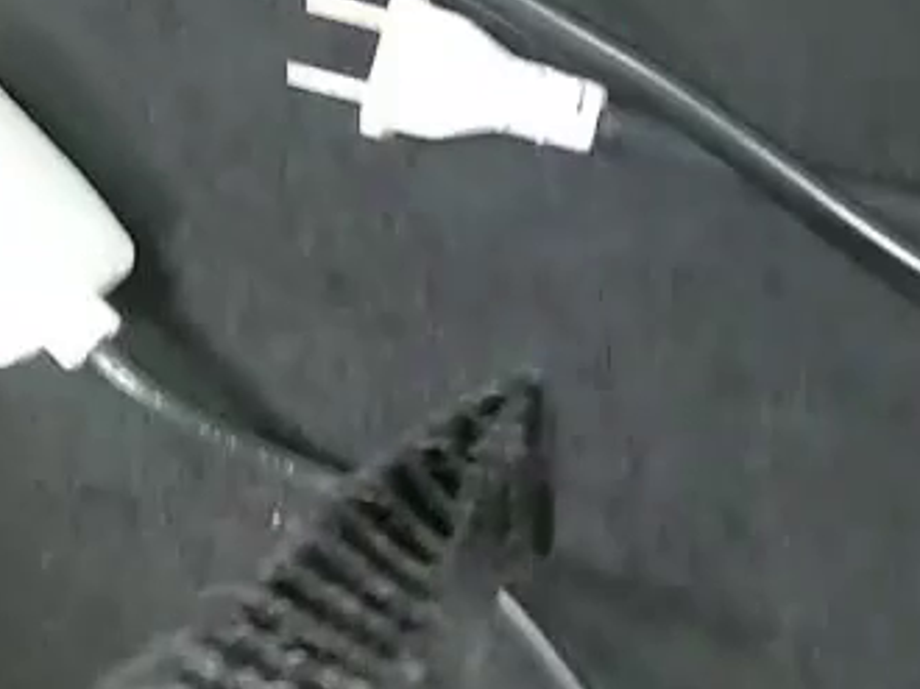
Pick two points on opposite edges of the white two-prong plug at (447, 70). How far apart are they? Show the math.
Actual size ≈ 2.1 cm
Edges: (443, 140), (452, 12)
Size in the image = √((452 - 443)² + (140 - 12)²) = 128 px
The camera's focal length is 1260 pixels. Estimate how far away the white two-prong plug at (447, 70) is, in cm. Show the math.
Distance from the camera = focal length · actual size / size in the image = 1260 · 2.1 / 128 = 20.7 cm
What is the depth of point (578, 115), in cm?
21.2
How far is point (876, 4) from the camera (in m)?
0.208
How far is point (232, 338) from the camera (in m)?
0.231
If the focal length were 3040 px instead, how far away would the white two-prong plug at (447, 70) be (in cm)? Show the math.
Distance from the camera = focal length · actual size / size in the image = 3040 · 2.1 / 128 = 49.9 cm
